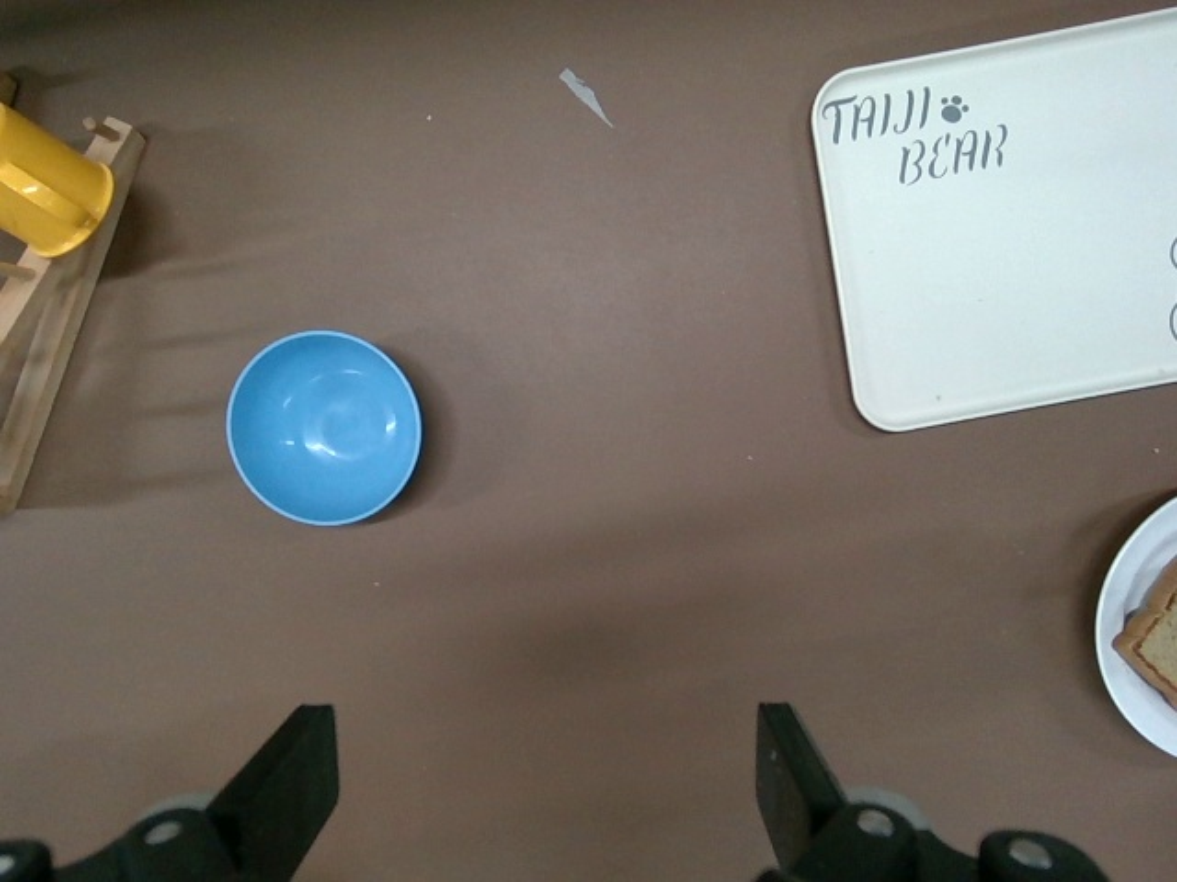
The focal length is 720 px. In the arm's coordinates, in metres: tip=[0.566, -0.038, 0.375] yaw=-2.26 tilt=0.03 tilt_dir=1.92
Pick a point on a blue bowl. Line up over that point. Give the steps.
Blue bowl: pixel (324, 429)
Where the gripper would land: (589, 474)
Error right in the picture ≈ -0.194 m
Error up in the picture ≈ 0.039 m
Picture right, in the arm's axes = (cos(yaw), sin(yaw)) = (cos(-2.26), sin(-2.26)) = (-0.636, -0.772)
Picture up, in the arm's axes = (-sin(yaw), cos(yaw)) = (0.772, -0.636)
Move = error right · picture right + error up · picture up = -0.194 · (-0.636, -0.772) + 0.039 · (0.772, -0.636) = (0.153, 0.125) m
Target = tip + move = (0.566, -0.038) + (0.153, 0.125) = (0.719, 0.087) m
Distance to move = √(0.153² + 0.125²) = 0.198 m
Lined up already (within 0.02 m)? 0.198 ≥ 0.02, so no
